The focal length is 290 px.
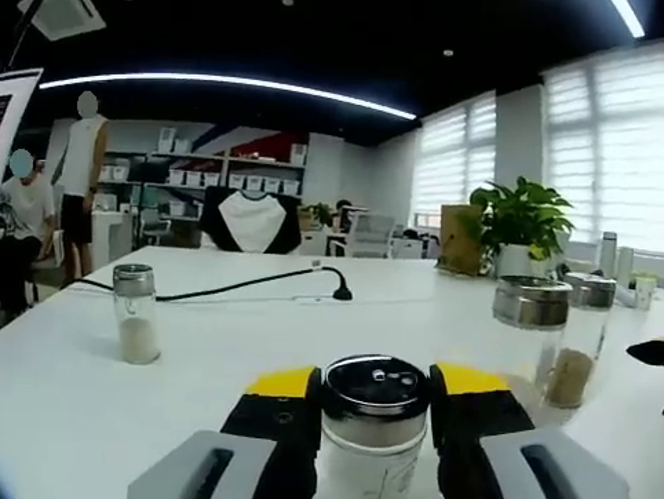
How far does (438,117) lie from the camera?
3.626m

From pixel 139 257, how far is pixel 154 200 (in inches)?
121.90

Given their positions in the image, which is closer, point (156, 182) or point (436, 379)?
point (436, 379)

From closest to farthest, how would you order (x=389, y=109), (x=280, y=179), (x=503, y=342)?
1. (x=503, y=342)
2. (x=389, y=109)
3. (x=280, y=179)

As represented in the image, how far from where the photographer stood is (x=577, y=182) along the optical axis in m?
1.692

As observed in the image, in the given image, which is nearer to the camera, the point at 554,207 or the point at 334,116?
the point at 554,207

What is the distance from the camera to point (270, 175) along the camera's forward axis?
475.8 cm

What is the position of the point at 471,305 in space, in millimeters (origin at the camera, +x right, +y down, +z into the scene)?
(280, 117, 532)

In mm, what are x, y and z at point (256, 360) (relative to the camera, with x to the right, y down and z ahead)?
(-80, 113, 276)

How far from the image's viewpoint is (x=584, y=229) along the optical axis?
164.8 cm

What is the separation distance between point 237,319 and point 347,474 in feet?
1.047

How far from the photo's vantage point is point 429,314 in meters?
0.471

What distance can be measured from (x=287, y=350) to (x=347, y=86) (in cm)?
383.4

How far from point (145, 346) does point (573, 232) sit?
2.624 m

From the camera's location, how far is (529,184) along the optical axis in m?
0.772

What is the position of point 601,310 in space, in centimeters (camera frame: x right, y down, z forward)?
(21.2, 5.3, 15.3)

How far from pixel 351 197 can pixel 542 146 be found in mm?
3606

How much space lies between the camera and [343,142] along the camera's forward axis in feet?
16.894

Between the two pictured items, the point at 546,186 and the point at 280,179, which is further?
the point at 280,179

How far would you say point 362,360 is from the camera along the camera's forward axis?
0.116 meters

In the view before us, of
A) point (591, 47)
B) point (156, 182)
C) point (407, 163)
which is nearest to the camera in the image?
point (591, 47)

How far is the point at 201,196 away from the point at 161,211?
774mm

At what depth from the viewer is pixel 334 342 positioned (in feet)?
1.121
